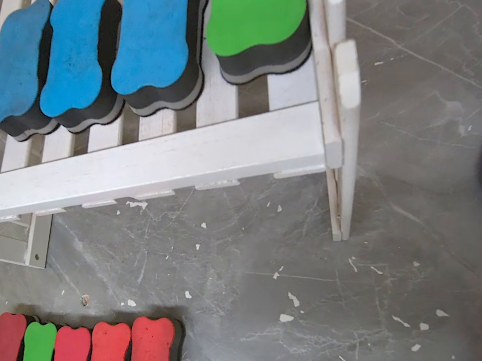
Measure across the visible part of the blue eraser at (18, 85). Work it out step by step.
True span ≈ 7.4 cm
Endpoints: (16, 11), (21, 138)
Apparent span = sqrt((21 - 16)^2 + (138 - 11)^2) = 127 px
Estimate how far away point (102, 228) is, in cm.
32.7
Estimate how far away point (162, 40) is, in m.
0.15
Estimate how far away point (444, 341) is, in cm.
20.9
